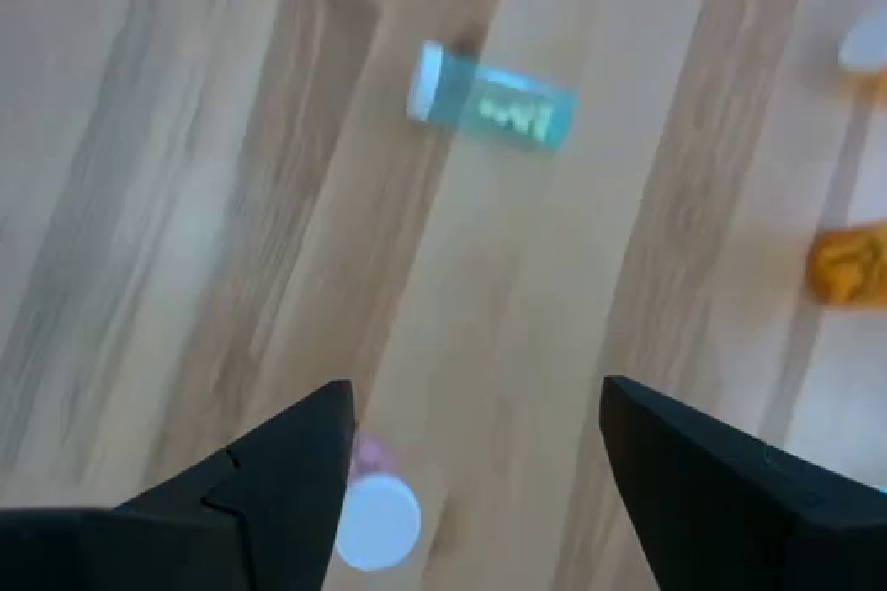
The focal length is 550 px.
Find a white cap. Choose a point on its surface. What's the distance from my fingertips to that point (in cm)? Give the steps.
Where the fingertips would meet: pixel (477, 403), depth ≈ 11.0 cm
White cap: pixel (377, 536), depth ≈ 15.8 cm
Ahead = object depth - fingertip depth = 15.8 - 11.0 = 4.8 cm
Right of the fingertips ≈ -2.4 cm
Down from the fingertips ≈ 4.7 cm
Distance = √(ahead² + right² + down²) = √(4.8² + (-2.4)² + 4.7²) = 7.1 cm
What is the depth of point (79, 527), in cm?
3.6
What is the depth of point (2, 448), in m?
0.195
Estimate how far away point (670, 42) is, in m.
0.241
